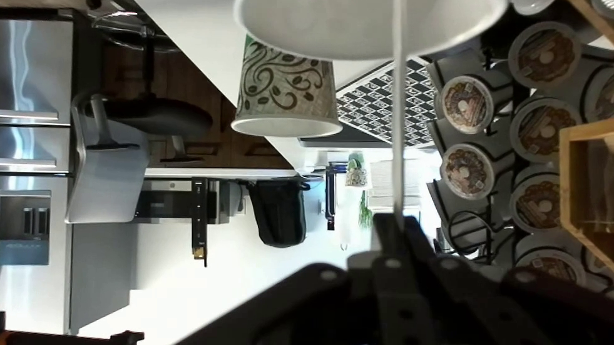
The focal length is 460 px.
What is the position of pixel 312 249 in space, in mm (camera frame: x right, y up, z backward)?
(42, -571, -3380)

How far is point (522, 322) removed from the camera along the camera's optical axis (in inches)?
3.68

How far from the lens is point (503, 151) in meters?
0.387

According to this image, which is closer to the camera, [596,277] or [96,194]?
[596,277]

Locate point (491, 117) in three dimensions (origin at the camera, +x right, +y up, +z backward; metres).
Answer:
(0.151, 0.045, -0.378)

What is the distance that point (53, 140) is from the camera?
264.6cm

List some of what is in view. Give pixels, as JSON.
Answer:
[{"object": "stick", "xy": [398, 112]}]

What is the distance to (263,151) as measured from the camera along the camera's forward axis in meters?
2.895

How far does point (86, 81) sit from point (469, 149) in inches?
112.50

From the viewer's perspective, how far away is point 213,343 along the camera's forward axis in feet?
0.302

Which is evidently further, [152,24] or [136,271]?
[136,271]

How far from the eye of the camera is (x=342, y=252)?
3.359 meters

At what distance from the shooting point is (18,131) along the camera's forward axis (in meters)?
2.660

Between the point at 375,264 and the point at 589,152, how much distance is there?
0.190 m

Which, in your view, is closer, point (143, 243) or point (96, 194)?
point (96, 194)

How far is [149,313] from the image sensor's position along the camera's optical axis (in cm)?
336.4

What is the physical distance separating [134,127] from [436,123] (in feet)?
6.936

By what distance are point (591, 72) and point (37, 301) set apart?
2983mm
